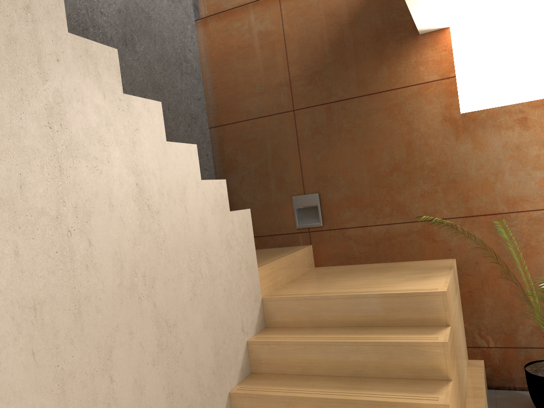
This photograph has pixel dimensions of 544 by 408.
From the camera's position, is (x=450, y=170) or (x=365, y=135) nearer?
(x=450, y=170)

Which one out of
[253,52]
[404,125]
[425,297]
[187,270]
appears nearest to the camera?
[187,270]

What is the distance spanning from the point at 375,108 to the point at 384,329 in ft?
5.55

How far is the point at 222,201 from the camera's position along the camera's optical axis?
253cm

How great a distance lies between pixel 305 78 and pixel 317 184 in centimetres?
83

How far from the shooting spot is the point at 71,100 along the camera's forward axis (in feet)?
5.44

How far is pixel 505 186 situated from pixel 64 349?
2.84m

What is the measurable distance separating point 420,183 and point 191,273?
1.92 meters

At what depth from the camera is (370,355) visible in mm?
2328

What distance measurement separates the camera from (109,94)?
1.84 metres

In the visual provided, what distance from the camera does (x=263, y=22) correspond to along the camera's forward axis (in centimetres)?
379

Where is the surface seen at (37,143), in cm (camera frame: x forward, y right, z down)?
(151, -75, -19)

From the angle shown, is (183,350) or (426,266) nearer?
(183,350)

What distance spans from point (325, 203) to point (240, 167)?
0.80 m

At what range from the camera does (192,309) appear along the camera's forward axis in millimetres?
2174

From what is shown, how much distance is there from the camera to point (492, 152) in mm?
3183

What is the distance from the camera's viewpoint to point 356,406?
6.93ft

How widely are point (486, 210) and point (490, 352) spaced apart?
99 cm

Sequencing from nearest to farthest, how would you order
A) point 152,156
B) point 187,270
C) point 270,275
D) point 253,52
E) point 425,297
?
point 152,156
point 187,270
point 425,297
point 270,275
point 253,52

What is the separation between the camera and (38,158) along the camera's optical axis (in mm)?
1507

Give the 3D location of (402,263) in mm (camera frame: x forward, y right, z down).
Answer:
(3386, 941, 430)

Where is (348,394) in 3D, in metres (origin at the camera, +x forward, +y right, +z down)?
(2.17, 0.35, 0.88)

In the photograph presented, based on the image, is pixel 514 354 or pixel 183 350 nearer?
pixel 183 350
